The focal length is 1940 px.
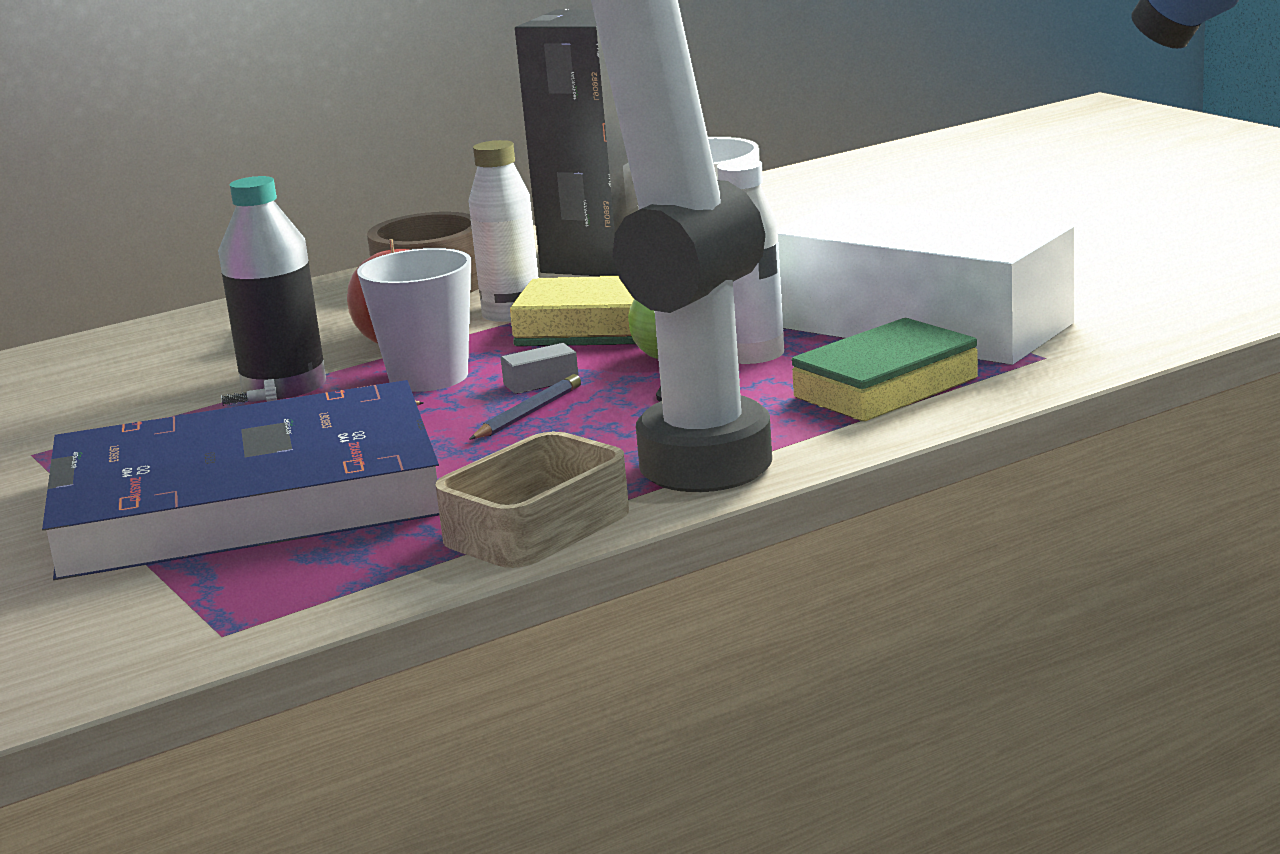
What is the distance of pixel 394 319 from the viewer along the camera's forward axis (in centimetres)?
131.8

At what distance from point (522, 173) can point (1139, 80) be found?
59.41 inches

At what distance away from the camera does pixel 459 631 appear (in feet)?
3.413

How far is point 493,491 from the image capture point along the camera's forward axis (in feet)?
3.711

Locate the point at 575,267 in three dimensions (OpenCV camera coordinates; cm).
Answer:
(-5.2, -12.9, 156.6)

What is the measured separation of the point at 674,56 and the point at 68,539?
436 millimetres

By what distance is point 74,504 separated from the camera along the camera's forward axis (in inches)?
44.12

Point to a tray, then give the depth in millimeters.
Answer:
[537, 516], 1066 millimeters

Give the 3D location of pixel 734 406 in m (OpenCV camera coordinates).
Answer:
(0.056, -0.012, 1.148)

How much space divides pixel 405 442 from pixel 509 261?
0.318 metres

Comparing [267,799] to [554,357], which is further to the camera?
[267,799]

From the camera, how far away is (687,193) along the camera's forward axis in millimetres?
1095

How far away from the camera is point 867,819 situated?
7.638ft

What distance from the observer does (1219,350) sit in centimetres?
129.2

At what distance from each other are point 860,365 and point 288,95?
111.44 inches

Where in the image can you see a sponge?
(572, 312)

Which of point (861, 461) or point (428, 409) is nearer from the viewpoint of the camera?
point (861, 461)

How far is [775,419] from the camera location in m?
1.241

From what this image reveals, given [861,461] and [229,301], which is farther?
[229,301]
